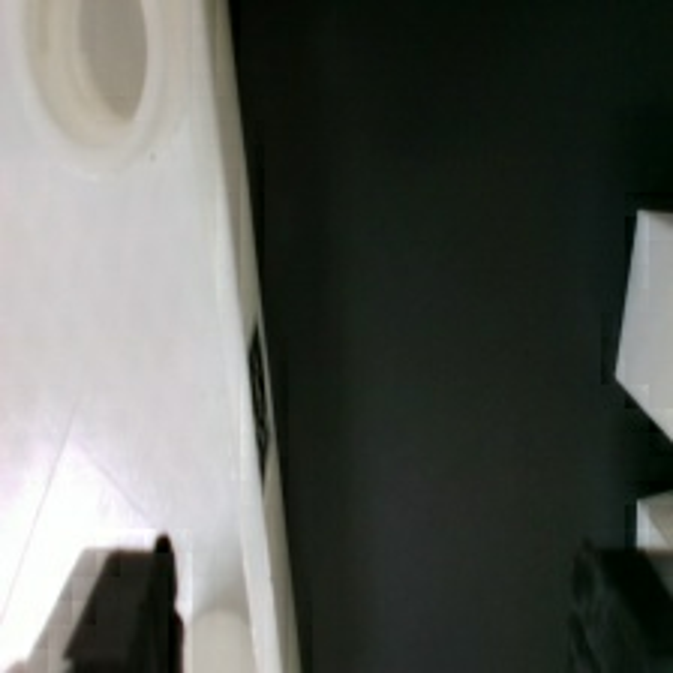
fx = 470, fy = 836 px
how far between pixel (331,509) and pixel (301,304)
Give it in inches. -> Somewhere around 1.6 inches.
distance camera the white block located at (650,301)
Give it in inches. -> It's roughly 5.5 inches from the lens.
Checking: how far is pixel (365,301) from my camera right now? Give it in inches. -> About 5.7 inches from the camera.
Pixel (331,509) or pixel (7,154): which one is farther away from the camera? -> Farther: pixel (331,509)
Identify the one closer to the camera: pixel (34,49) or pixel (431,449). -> Closer: pixel (34,49)
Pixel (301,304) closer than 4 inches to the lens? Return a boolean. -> False
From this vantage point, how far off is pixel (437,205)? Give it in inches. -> It's 5.5 inches away.
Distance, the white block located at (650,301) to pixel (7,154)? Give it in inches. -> They're about 7.1 inches apart.
